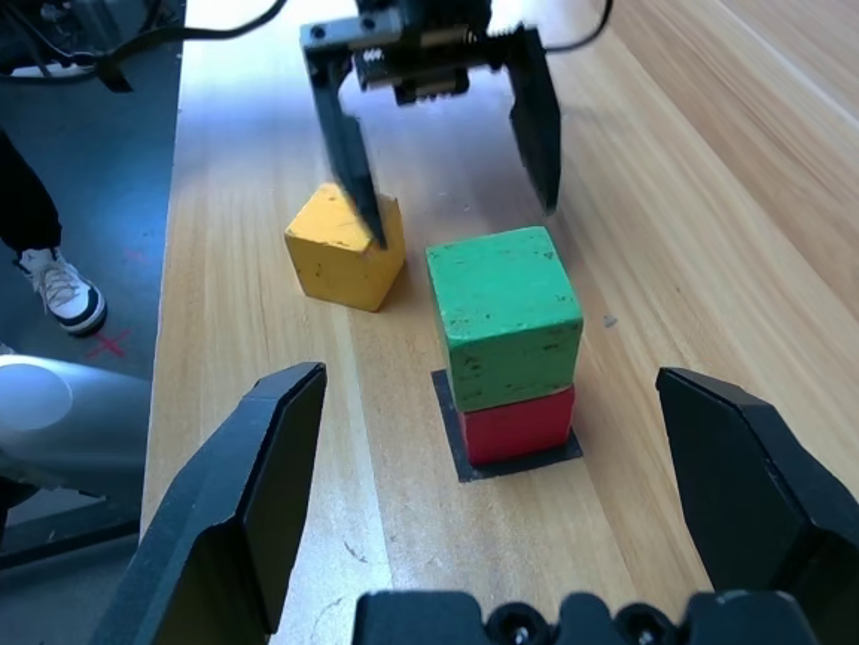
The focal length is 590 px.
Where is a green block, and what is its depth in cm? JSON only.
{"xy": [505, 298], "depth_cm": 17.2}
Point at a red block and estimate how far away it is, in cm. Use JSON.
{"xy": [512, 431], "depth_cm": 21.0}
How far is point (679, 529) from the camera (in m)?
0.206
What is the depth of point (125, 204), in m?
1.540
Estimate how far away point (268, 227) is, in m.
0.319
